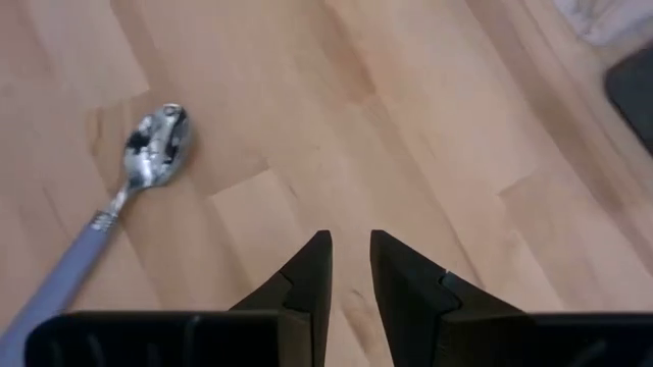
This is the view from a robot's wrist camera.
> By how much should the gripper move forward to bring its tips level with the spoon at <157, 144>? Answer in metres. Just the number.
0.090
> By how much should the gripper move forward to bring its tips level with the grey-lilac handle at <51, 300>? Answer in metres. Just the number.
0.046
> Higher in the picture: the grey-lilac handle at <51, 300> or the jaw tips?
the jaw tips
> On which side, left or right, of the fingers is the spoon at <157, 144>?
left
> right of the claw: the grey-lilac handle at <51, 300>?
no
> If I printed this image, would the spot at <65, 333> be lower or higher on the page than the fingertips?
lower
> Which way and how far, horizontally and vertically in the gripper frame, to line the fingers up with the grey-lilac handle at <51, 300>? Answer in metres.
left 0.155, down 0.062
